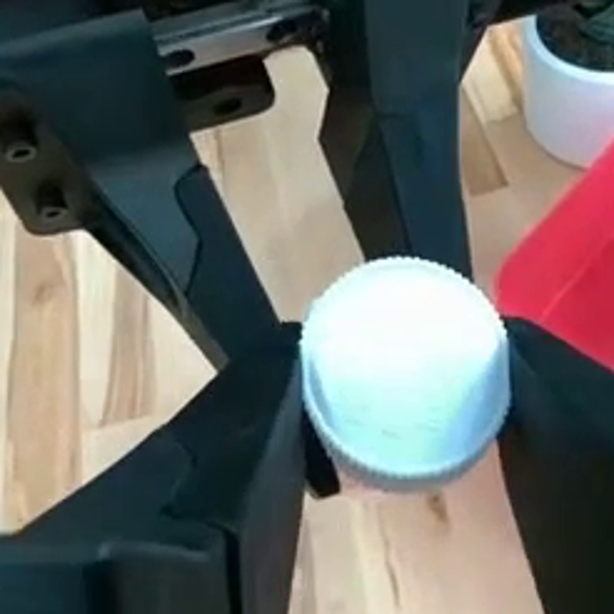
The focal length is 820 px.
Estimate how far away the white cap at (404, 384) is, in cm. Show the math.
True size ≈ 2.8 cm
Endpoints: (404, 258), (404, 490)
Size in the image = 490 - 258 = 232 px
Distance from the camera = focal length * true size / size in the image = 820 * 2.8 / 232 = 9.9 cm
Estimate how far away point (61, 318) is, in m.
0.48
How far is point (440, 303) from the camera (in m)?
0.10
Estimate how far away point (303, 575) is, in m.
0.37
